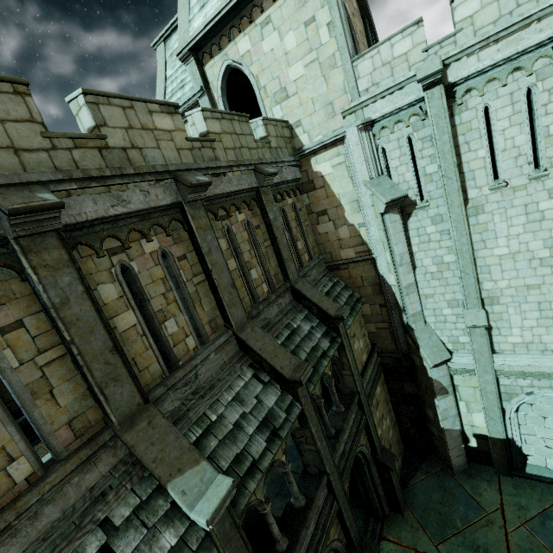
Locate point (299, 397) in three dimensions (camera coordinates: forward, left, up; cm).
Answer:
(696, -58, -303)

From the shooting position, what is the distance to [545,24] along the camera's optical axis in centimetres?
703

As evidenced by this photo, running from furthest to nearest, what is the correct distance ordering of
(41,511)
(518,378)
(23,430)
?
1. (518,378)
2. (23,430)
3. (41,511)

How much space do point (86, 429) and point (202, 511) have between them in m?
2.30

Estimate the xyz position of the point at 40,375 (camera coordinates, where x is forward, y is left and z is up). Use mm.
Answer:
(4180, 3572, -1496)

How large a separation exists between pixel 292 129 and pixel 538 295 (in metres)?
10.6

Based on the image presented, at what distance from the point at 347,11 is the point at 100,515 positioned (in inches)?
642

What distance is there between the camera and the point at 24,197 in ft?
12.6

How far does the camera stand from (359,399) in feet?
33.3

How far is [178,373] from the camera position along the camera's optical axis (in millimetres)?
5801

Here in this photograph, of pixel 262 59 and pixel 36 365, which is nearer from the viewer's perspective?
pixel 36 365

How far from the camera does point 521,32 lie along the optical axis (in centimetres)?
728

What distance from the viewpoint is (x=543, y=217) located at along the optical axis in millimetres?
8500

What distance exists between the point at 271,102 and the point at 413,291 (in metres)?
9.45

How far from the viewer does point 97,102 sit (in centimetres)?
519

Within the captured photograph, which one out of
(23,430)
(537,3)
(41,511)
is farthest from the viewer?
(537,3)

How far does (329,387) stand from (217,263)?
578 centimetres

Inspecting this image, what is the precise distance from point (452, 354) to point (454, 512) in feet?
20.2

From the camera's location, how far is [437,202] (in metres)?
9.80

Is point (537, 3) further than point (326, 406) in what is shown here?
No

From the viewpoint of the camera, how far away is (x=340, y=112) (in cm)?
1013

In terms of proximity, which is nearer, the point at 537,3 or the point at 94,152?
the point at 94,152

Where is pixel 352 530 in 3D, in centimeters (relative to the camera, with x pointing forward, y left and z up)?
(820, -224, -754)
